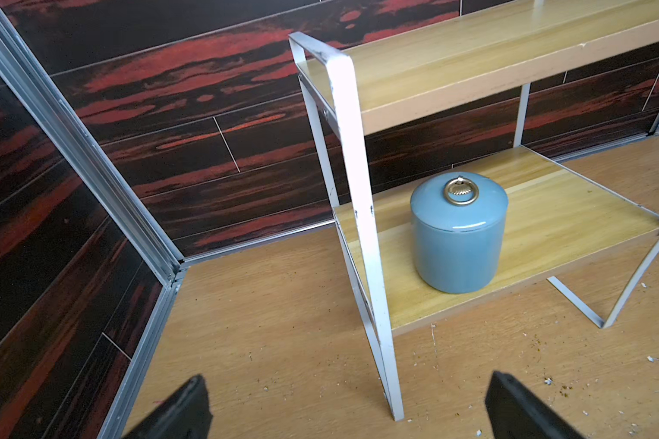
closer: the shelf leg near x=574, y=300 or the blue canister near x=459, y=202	The blue canister.
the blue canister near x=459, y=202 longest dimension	96 mm.
